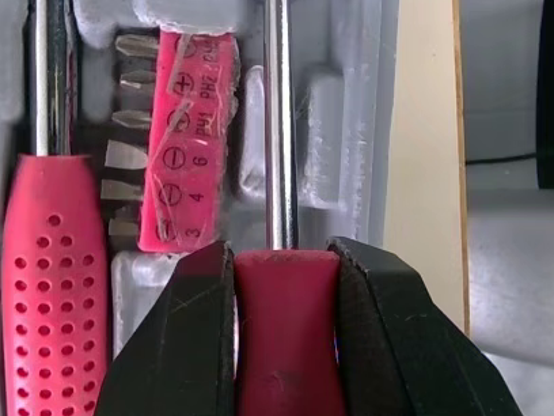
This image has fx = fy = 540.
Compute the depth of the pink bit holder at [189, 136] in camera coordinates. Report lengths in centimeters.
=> 11.2
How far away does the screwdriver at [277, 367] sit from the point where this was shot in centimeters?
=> 8.0
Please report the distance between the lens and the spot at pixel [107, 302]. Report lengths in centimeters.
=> 11.5
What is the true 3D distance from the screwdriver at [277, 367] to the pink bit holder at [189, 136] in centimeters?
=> 5.3
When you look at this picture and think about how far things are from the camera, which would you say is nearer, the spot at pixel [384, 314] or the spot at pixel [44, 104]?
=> spot at pixel [384, 314]
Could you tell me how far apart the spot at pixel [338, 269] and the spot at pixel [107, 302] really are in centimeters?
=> 5.4
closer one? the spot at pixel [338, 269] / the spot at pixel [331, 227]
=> spot at pixel [338, 269]
